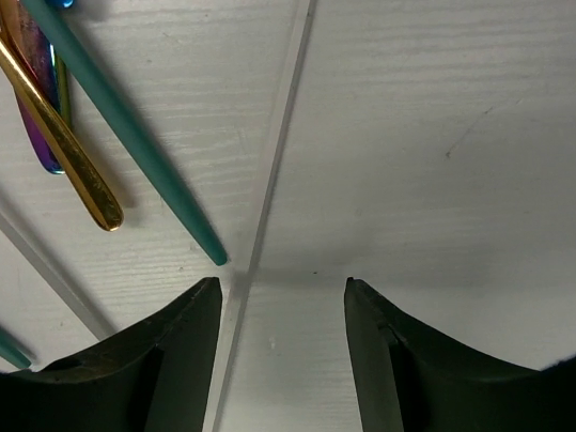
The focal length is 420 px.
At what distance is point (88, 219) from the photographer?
0.508ft

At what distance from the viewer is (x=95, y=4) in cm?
13.3

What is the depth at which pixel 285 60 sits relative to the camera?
0.136 metres

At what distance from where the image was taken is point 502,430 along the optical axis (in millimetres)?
47

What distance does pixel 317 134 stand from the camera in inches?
5.65

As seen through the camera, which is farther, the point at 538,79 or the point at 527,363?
the point at 527,363

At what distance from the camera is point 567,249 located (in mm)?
154

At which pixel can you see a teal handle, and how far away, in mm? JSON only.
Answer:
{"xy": [124, 135], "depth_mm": 139}

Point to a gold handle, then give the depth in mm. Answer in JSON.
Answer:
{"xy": [44, 124], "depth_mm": 137}

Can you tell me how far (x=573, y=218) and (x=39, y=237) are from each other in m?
0.197

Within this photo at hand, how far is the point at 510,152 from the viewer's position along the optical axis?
5.66 inches

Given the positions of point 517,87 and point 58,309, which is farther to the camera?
point 58,309

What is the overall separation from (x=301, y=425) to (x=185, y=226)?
0.103m

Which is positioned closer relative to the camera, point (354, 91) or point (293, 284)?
point (354, 91)

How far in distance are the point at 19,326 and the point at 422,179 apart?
0.558 feet

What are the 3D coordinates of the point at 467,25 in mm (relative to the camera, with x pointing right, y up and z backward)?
(56, 59, -132)

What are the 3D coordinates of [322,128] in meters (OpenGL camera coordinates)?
(0.011, 0.029, -0.143)

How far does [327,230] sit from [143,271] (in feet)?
0.236

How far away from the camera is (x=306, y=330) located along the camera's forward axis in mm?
167
